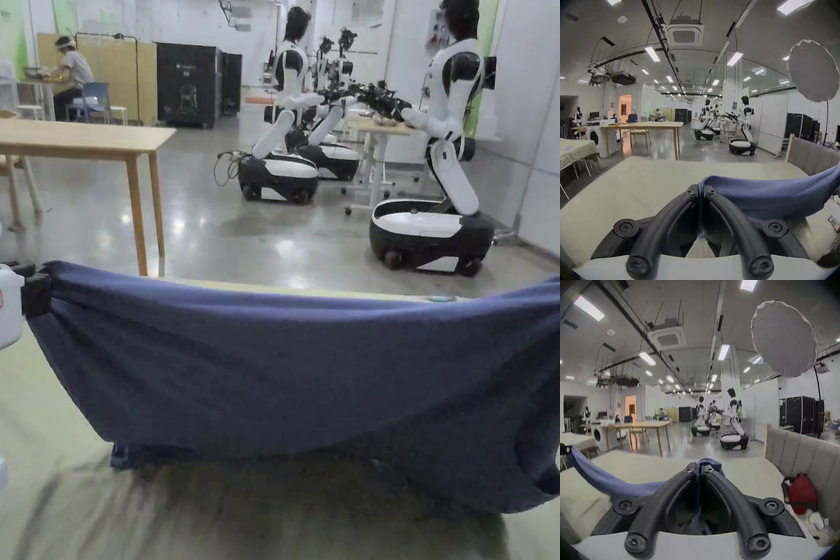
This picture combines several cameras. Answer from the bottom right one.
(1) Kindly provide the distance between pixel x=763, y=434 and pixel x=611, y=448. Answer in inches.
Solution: Just about 168.8 inches.
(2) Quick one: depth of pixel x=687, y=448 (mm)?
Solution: Its depth is about 2660 millimetres.
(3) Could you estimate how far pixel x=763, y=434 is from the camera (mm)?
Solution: It's about 2580 millimetres away.
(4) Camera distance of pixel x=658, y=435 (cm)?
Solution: Pixel x=658, y=435 sits about 190.5 centimetres away.
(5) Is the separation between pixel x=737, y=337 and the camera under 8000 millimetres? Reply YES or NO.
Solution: YES
